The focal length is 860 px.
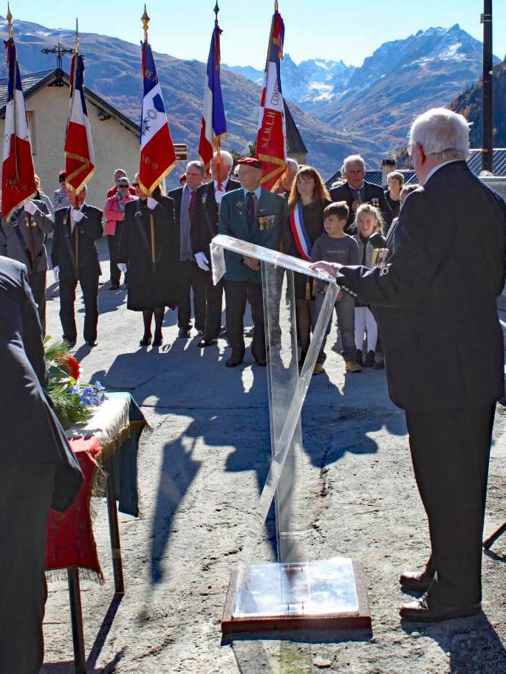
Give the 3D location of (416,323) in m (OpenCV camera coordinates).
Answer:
(0.66, -0.05, 3.49)

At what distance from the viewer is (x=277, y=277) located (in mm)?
3894

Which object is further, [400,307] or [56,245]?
[56,245]

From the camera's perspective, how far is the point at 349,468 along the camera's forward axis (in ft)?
18.5

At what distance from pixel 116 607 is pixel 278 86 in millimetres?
7456

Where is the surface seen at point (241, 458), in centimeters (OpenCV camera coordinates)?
(-8, 84, 595)

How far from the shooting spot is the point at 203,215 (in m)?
10.1

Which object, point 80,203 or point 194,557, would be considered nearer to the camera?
point 194,557

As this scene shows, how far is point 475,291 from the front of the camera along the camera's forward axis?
3.41 m

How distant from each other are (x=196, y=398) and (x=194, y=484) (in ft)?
7.44

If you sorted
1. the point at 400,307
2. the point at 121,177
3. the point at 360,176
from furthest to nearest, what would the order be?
the point at 121,177
the point at 360,176
the point at 400,307

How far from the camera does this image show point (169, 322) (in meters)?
12.0

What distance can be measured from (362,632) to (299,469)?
804 millimetres

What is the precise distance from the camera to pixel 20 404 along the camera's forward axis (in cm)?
260

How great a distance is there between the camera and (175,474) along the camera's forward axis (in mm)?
5682

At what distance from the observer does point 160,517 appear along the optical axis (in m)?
4.96

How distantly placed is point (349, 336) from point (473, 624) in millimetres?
5041

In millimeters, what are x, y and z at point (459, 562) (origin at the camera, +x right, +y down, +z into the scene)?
(874, 959, 3620)

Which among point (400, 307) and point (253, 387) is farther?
point (253, 387)

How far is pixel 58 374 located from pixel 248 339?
6.59m

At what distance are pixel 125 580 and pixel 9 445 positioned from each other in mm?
1813

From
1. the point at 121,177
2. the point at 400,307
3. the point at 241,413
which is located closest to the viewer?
the point at 400,307

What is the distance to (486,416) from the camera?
11.7ft
